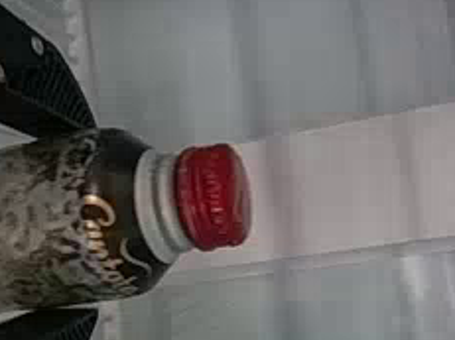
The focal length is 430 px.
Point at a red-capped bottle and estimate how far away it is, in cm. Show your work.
Location: (52, 223)
Endpoints: (53, 139), (82, 302)
Span in pixels = √((82 − 53)² + (302 − 139)²) = 166 px
Real span ≈ 5.8 cm
Depth = focal length × real span / span in pixels = 430 × 5.8 / 166 = 15.0 cm
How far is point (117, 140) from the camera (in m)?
0.148
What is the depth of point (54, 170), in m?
0.140
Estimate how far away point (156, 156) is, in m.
0.152
